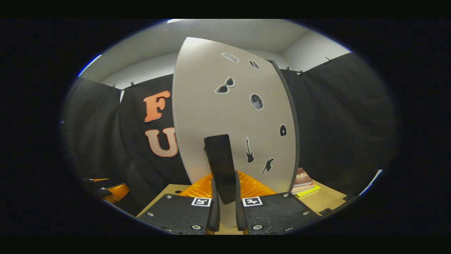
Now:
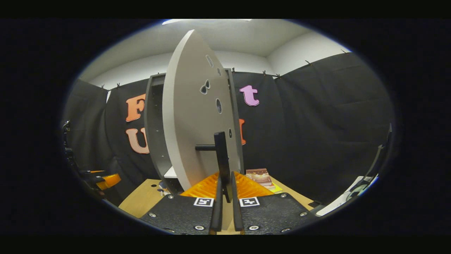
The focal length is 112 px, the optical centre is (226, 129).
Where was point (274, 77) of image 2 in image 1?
[298, 73]
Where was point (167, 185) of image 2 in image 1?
hidden
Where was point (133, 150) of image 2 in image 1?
[153, 154]
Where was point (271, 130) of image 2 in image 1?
[303, 128]
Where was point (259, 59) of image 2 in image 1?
[275, 56]
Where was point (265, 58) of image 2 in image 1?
[280, 55]
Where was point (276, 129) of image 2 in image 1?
[307, 127]
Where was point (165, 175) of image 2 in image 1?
hidden
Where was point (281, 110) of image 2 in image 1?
[310, 106]
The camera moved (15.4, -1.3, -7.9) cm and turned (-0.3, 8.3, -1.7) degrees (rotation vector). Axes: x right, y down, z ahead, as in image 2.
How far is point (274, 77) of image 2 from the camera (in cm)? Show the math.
In image 1: (298, 73)
Lens distortion: too large to triangulate
Depth by eye ≈ 130.4 cm
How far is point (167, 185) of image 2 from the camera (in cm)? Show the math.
In image 1: hidden, so can't triangulate
Depth by eye ≈ 47.4 cm
